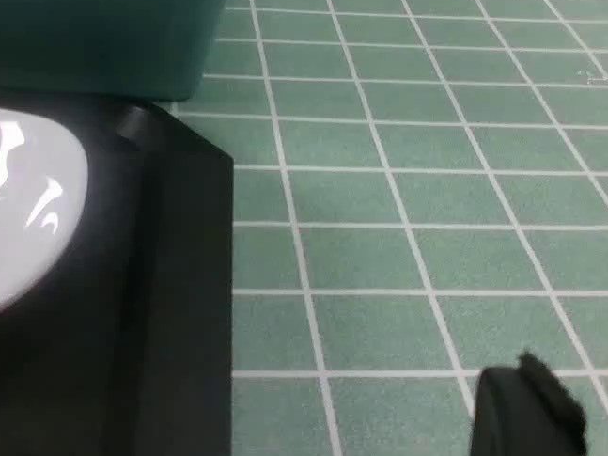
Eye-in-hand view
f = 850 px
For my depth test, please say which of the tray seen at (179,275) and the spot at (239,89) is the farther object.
The spot at (239,89).
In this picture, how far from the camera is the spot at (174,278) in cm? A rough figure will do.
29 centimeters.
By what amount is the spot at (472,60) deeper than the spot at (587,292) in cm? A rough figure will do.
14 centimeters.
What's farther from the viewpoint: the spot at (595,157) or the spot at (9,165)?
The spot at (595,157).
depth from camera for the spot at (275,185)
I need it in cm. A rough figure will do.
37 centimeters.
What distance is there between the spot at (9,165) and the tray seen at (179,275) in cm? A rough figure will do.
9 centimeters.
